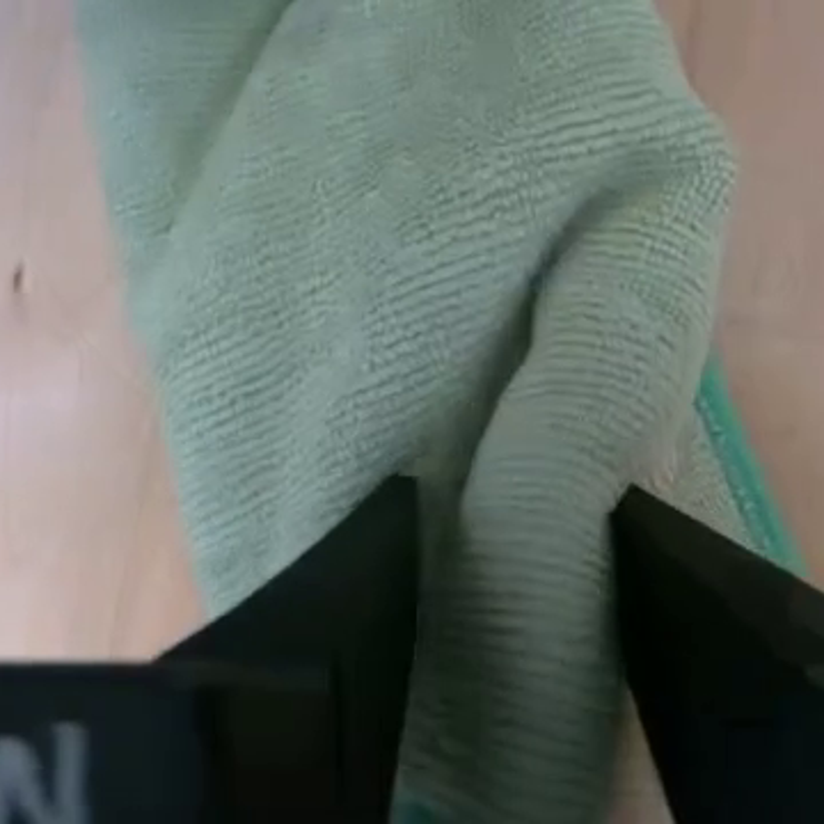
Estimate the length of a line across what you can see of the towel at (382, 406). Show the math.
Actual size ≈ 8.8 cm
Edge pixels: (166, 431), (698, 371)
Apparent size = √((698 - 166)² + (431 - 371)²) = 535 px
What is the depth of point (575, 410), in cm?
10.2
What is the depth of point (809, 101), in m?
0.148
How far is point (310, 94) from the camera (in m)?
0.125
